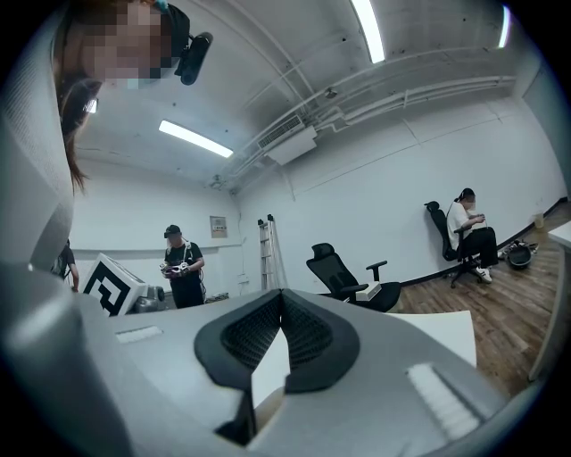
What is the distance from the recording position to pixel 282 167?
2884mm

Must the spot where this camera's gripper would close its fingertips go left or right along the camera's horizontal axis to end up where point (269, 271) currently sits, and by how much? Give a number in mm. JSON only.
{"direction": "left", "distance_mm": 274}

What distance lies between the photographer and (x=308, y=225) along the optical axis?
2486 mm

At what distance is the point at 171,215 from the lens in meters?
2.213

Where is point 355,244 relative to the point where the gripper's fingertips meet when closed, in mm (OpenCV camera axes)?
(1176, 273, 1902)

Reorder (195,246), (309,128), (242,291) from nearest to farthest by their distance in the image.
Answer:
(195,246) < (309,128) < (242,291)

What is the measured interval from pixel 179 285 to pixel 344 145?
3.286 meters

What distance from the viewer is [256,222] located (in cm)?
319.0

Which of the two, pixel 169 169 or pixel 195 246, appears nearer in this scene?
pixel 195 246

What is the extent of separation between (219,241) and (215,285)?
97.9 cm

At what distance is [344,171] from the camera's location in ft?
7.085

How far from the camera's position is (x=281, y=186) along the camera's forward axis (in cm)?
289.0

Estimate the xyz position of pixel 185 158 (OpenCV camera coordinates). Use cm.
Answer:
(-198.4, -132.8, 221.0)

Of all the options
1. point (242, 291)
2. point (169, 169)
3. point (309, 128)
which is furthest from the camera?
point (242, 291)

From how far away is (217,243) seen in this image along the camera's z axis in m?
2.883

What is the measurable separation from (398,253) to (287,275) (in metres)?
2.010

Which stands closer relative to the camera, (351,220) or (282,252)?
(351,220)

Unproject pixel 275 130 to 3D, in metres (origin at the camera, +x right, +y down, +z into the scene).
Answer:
(-0.128, -1.509, 1.922)

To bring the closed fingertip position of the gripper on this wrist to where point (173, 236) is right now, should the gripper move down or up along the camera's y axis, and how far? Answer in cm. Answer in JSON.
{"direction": "down", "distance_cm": 8.8}

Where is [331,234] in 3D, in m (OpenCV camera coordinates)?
(0.832, 0.178, 2.238)

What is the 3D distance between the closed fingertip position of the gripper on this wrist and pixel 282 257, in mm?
2710

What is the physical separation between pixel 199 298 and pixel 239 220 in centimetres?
248.9

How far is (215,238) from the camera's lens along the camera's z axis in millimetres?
2872

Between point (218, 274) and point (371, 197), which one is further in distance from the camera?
point (218, 274)

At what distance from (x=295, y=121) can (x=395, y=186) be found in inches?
72.36

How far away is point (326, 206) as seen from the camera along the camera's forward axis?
232.2 centimetres

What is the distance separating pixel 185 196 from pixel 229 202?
3.860ft
